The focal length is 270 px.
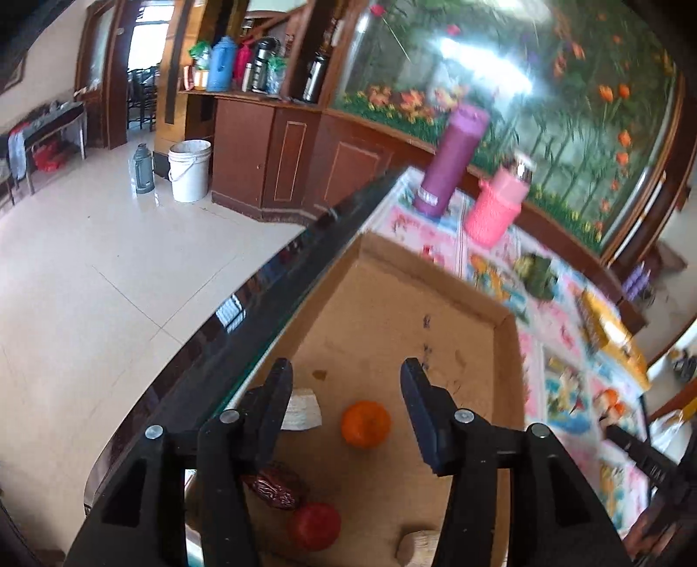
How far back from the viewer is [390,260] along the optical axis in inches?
11.78

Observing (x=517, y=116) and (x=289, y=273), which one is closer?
(x=289, y=273)

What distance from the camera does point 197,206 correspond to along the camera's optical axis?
149.2cm

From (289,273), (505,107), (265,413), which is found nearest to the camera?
(265,413)

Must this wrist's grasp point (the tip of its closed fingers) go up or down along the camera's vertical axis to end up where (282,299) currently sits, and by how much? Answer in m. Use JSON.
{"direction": "up", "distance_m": 0.029}

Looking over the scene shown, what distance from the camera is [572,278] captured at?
504 millimetres

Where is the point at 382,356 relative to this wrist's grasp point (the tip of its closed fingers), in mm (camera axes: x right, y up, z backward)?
(31, -20, -95)

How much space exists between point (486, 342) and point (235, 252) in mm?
1303

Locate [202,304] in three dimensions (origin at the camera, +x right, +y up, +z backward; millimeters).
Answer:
(-632, -46, -1049)

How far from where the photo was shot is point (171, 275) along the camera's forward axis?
43.16 inches

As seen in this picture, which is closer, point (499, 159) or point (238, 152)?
point (499, 159)

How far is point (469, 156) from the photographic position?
37.9 centimetres

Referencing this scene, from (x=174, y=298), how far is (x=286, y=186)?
871mm

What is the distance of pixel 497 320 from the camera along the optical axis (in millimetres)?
287

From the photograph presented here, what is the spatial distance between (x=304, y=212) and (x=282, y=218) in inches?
5.60

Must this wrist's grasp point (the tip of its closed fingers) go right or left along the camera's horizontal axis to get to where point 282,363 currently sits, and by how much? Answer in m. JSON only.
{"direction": "left", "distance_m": 0.028}

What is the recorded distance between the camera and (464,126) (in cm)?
34.0

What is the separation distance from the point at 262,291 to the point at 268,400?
17.2 cm

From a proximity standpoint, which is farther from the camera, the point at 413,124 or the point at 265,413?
the point at 413,124

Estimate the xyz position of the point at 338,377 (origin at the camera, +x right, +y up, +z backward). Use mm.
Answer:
(-7, -65, -202)

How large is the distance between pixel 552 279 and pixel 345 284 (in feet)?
1.370

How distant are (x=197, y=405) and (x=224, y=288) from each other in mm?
1089

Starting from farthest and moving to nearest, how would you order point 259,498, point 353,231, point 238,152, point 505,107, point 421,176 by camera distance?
1. point 238,152
2. point 505,107
3. point 421,176
4. point 353,231
5. point 259,498

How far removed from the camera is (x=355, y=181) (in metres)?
1.340

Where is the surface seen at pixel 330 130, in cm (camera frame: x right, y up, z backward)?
(-8.4, 84.4, -120.2)

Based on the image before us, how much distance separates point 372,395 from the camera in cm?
19.8

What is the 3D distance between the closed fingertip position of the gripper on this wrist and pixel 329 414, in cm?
7.2
